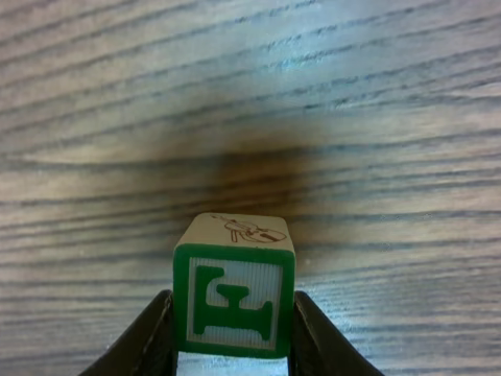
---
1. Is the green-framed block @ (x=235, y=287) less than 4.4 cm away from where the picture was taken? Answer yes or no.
No.
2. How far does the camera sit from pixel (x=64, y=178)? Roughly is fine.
11 cm.
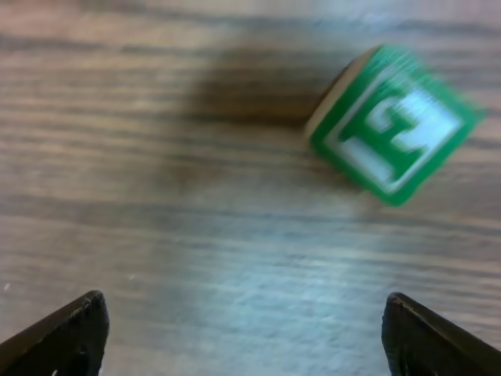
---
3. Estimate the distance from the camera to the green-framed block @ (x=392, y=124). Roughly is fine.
Close to 8 cm.
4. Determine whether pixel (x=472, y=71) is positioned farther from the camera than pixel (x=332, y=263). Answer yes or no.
No.
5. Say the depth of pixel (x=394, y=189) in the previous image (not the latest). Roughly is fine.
Pixel (x=394, y=189) in the previous image (not the latest) sits about 11 cm away.
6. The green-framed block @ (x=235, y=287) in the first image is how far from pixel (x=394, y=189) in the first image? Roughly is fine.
About 6 cm apart.
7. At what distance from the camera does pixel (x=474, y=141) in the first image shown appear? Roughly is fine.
Roughly 11 cm from the viewpoint.
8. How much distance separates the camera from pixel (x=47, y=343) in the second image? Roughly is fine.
It's 7 cm away.
